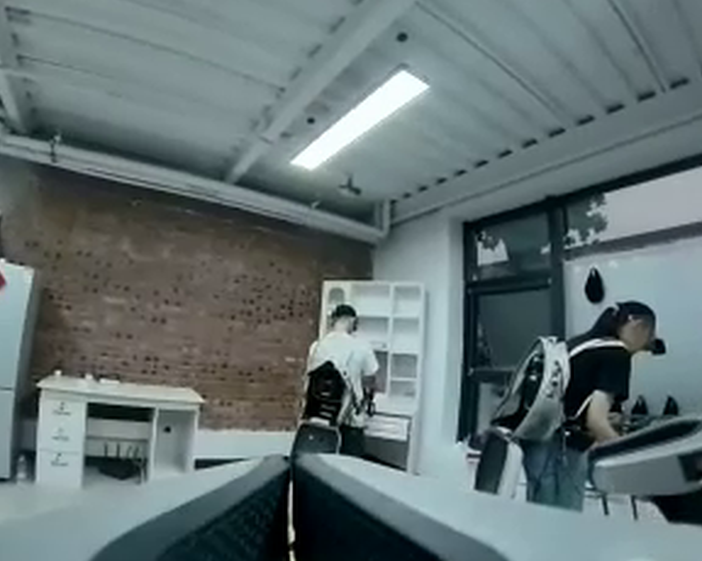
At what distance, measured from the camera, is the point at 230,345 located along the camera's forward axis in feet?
11.37

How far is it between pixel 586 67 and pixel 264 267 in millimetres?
3228

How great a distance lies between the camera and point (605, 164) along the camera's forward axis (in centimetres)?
257.1

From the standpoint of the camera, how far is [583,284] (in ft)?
9.60

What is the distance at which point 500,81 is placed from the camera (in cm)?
222.6

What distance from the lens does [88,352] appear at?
266.3 centimetres

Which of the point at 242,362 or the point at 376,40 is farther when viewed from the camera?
the point at 242,362

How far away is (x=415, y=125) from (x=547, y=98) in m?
0.98

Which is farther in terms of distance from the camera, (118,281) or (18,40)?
(118,281)

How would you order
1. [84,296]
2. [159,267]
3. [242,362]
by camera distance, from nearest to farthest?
[84,296]
[159,267]
[242,362]

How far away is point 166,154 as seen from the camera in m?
3.19

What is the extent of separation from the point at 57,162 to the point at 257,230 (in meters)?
2.02

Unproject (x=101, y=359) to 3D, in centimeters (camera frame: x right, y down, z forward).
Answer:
(-214.5, 70.5, 272.2)

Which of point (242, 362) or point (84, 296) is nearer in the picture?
point (84, 296)

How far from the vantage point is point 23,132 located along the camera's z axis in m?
2.29

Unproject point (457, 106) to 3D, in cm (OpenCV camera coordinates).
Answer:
(78.6, -124.7, 251.2)

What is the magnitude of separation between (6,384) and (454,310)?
3.78m

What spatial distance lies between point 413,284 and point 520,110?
181.2 cm

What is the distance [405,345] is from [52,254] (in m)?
3.35

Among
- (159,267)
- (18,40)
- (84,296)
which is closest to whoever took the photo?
(18,40)

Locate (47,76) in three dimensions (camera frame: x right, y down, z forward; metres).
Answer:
(-2.009, -1.407, 1.801)

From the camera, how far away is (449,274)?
11.800 ft

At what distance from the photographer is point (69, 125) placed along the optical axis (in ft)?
8.44
